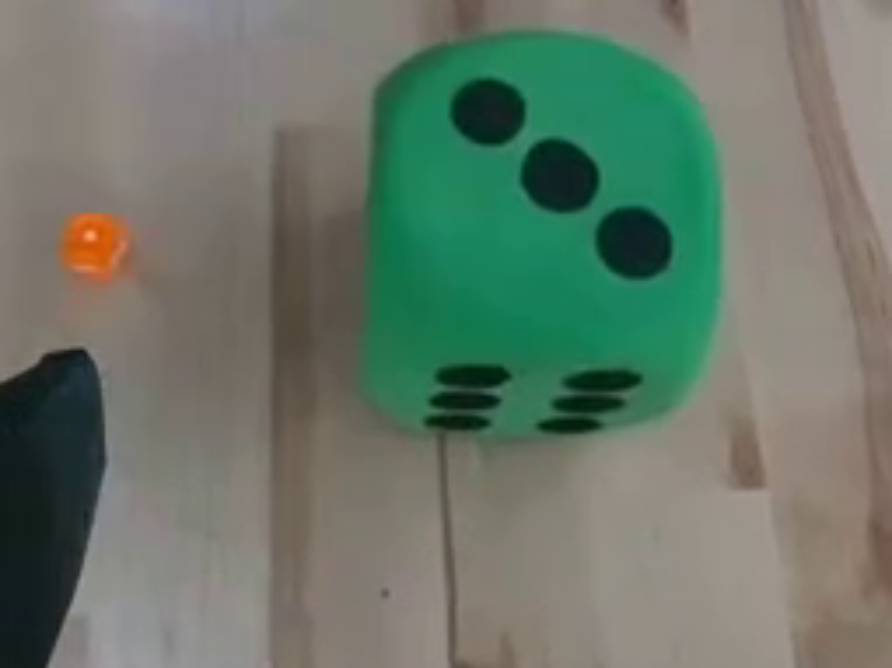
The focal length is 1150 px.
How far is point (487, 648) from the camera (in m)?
0.281
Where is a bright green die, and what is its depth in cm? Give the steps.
Position in the image: (543, 169)
Edge pixels: (369, 234), (718, 234)
Size in the image = 718 − 369 = 349 px
Actual size ≈ 7.5 cm
Depth = focal length × actual size ÷ size in the image = 1150 × 7.5 ÷ 349 = 24.7 cm
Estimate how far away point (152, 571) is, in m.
0.282
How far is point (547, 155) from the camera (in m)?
0.250
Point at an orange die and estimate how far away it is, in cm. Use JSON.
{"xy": [92, 243], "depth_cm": 30.3}
